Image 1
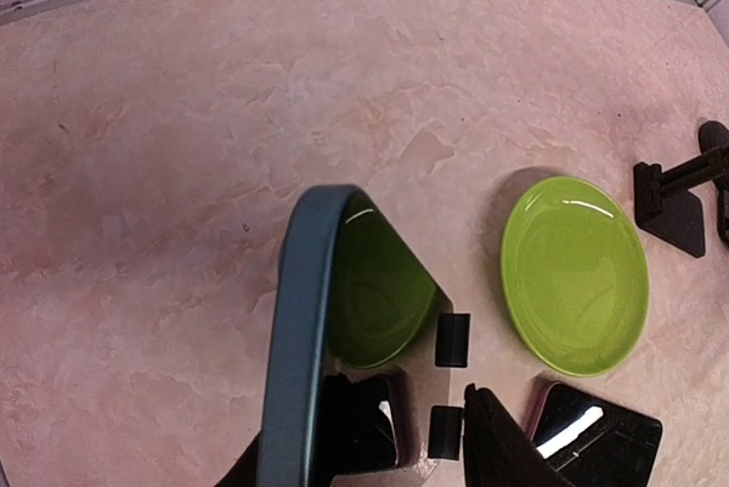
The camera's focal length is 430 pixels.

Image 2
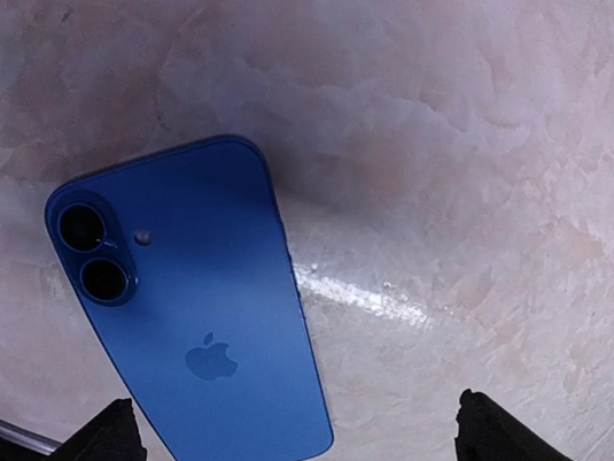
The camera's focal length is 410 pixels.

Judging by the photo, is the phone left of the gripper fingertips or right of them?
left
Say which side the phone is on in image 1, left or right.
right
